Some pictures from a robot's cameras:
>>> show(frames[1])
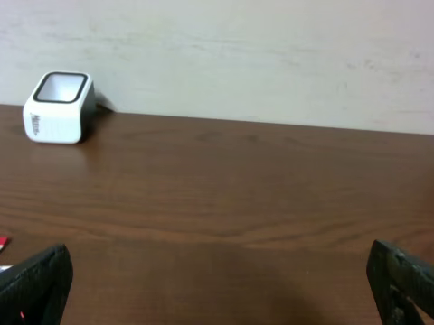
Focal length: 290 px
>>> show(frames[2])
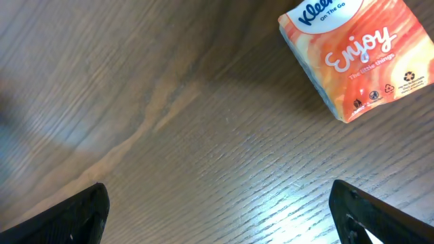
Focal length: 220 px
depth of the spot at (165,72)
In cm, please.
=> 19.2cm
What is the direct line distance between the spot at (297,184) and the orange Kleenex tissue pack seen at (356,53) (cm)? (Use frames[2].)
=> 9.5cm
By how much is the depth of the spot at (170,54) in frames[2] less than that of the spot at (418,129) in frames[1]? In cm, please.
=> 42.7cm
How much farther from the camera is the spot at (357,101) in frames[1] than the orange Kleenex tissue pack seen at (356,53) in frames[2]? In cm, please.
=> 47.2cm
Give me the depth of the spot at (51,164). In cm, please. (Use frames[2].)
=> 26.2cm
